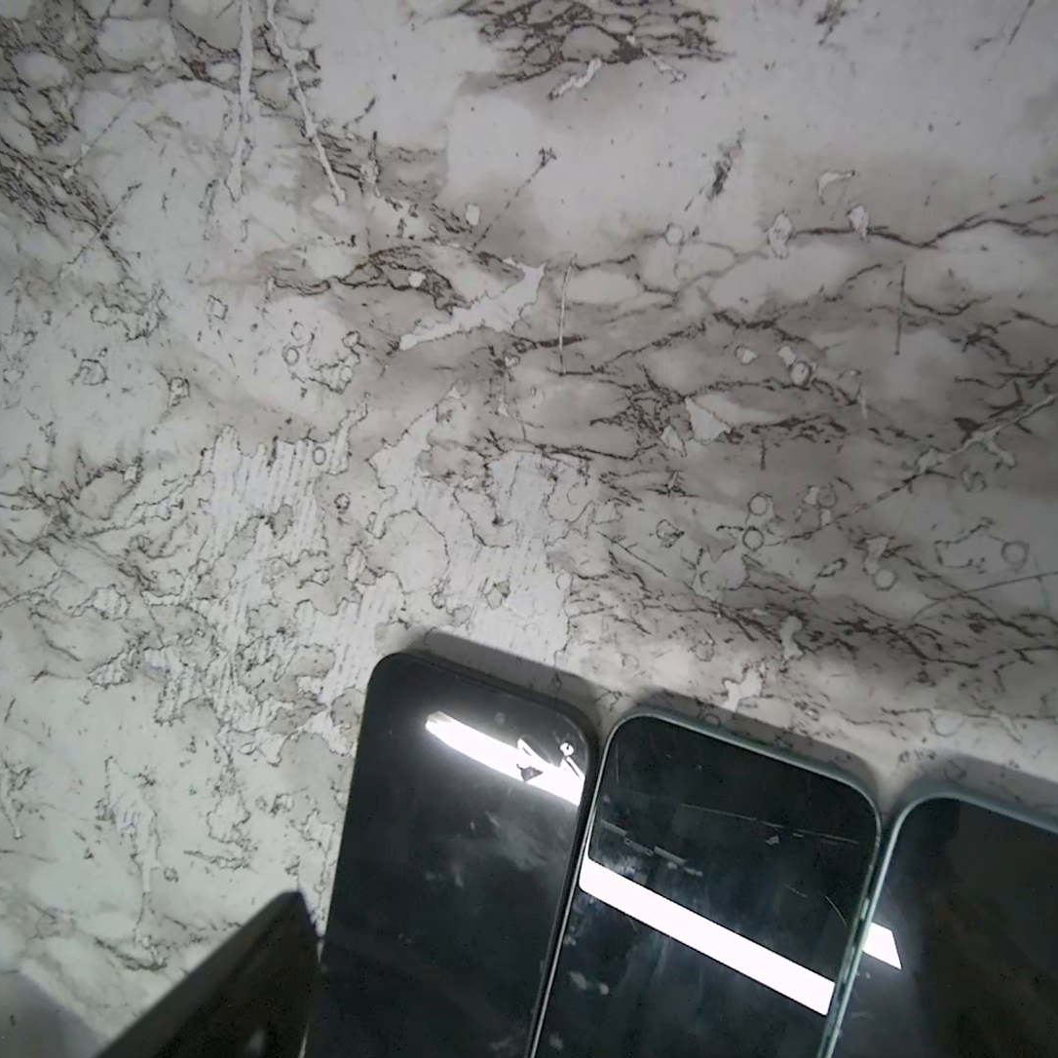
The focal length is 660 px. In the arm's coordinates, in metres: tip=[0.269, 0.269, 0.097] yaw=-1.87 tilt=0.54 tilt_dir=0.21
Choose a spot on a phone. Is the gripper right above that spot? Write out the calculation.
Phone: at (729, 850)
Spot straight below the gripper: (690, 769)
Offset right in the image: about 0.010 m
Offset up in the image: about -0.019 m
Image right, in the arm's axes = (cos(yaw), sin(yaw)) = (cos(-1.87), sin(-1.87)) = (-0.295, -0.956)
Image up, in the arm's axes = (-sin(yaw), cos(yaw)) = (0.956, -0.295)
Move = offset right * image right + offset up * image up = 0.010 * (-0.295, -0.956) + (-0.019) * (0.956, -0.295) = (-0.021, -0.004) m
Goal = tip + move = (0.269, 0.269) + (-0.021, -0.004) = (0.248, 0.265) m
Distance to move = sqrt((-0.021)^2 + (-0.004)^2) = 0.021 m
Lined up (within 0.02 m)? 0.021 >= 0.02, so no
